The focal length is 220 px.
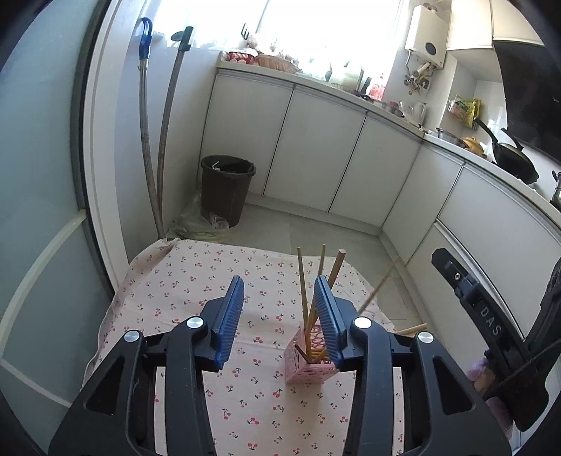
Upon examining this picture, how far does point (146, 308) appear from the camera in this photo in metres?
0.330

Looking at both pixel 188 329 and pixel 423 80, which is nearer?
pixel 188 329

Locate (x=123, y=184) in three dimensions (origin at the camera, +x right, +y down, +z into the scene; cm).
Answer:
(-41.7, -11.9, 45.4)

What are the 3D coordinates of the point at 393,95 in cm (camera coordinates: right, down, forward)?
(89.9, -105.5, 130.1)

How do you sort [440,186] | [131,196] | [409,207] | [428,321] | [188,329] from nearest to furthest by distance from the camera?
[188,329]
[131,196]
[428,321]
[440,186]
[409,207]

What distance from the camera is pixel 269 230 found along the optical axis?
1.138 meters

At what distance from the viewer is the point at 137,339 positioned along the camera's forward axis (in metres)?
0.061

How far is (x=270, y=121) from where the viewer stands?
997 mm

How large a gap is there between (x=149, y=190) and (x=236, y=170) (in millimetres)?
657

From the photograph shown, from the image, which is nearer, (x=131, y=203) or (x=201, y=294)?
(x=201, y=294)

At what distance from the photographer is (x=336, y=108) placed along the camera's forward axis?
951mm

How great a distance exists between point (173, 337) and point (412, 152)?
137.6cm

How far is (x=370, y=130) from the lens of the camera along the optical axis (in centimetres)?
100.6

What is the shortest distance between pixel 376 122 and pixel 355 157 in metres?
0.234

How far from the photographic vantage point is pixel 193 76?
25.20 inches

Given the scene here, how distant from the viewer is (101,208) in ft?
0.840

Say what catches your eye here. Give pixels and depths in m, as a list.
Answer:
- pink holder (309,372): 0.258 m
- cherry-print cloth (175,281): 0.408 m

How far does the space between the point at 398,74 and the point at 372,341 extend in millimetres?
1928
